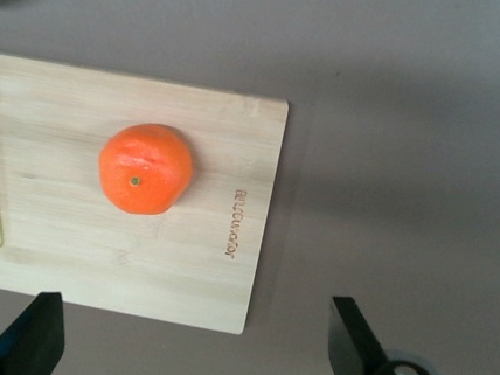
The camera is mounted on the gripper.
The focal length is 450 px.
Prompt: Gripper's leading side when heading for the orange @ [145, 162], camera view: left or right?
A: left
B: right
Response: A: left

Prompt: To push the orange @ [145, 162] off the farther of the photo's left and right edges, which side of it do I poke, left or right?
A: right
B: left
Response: B: left

